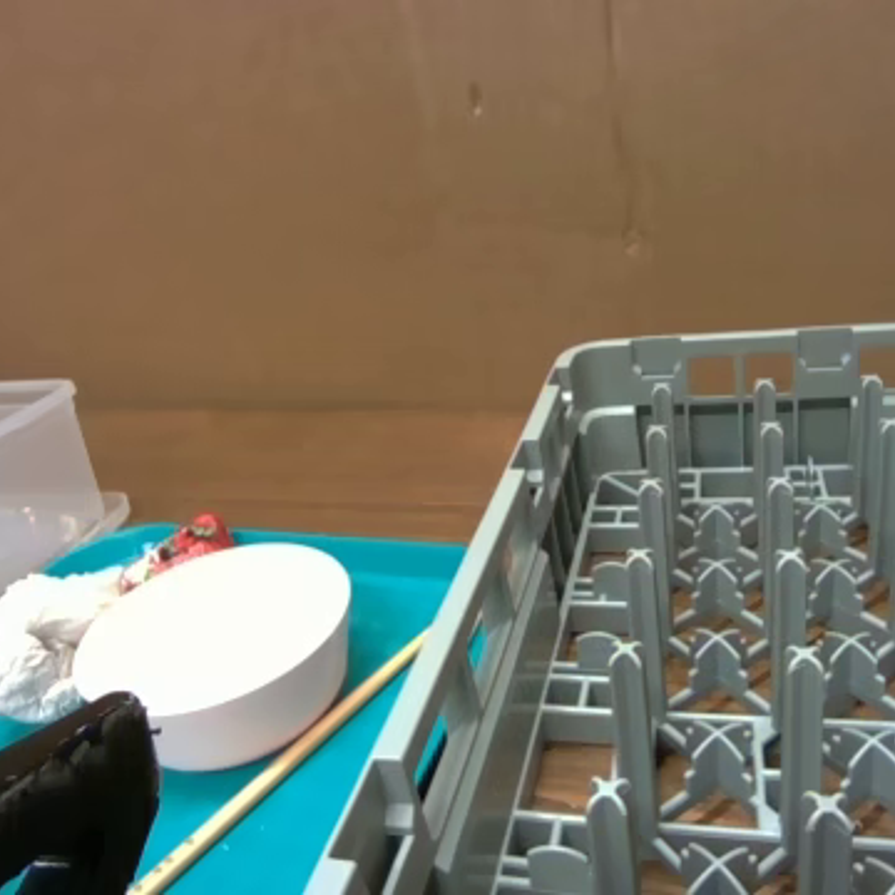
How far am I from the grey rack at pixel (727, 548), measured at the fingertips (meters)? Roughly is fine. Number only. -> 0.34
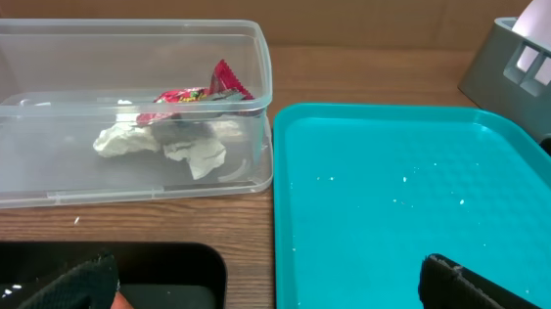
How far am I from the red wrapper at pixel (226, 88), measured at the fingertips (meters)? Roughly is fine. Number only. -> 0.17
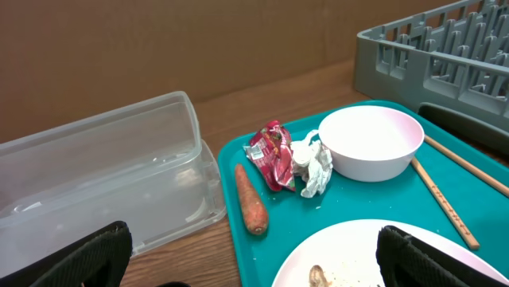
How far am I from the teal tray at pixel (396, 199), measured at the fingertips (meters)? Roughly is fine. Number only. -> 0.25
